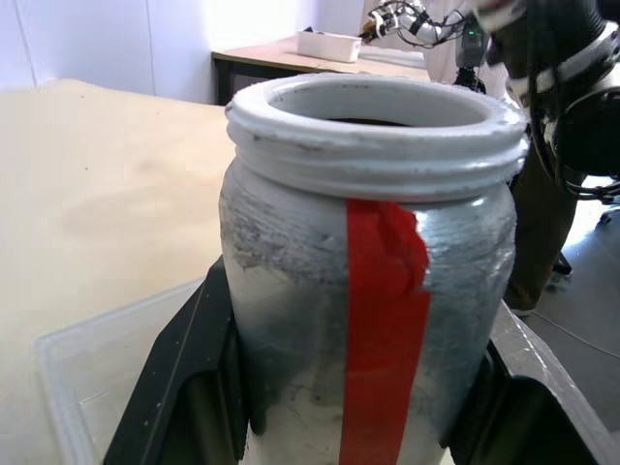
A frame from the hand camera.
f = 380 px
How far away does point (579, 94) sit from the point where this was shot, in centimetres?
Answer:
about 26.5 cm
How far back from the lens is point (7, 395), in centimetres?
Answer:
about 19.4 cm
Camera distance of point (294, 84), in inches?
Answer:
about 2.6 in
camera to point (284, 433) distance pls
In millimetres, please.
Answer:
about 65 mm
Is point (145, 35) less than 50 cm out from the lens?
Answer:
no
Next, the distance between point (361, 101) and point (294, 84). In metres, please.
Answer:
about 0.013 m
